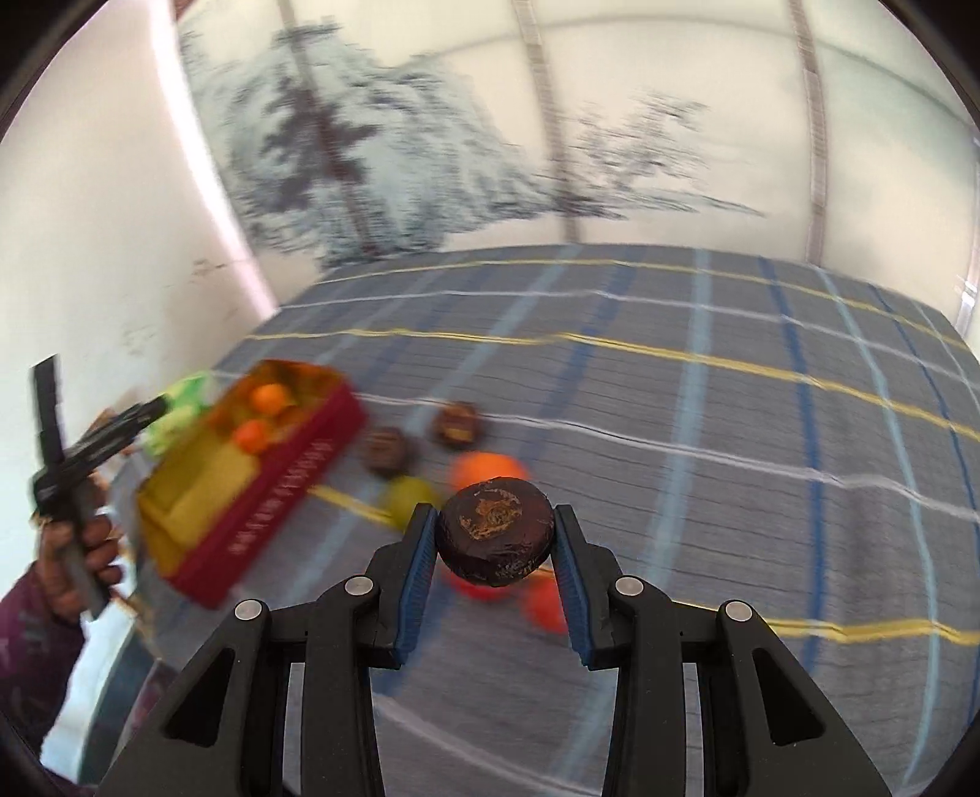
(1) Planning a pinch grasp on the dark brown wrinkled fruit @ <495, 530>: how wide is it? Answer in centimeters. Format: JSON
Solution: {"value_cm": 3.7}
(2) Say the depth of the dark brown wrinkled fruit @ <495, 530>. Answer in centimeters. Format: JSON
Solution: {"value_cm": 10.9}
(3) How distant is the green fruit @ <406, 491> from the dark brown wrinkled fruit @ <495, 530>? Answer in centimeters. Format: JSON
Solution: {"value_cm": 12.5}
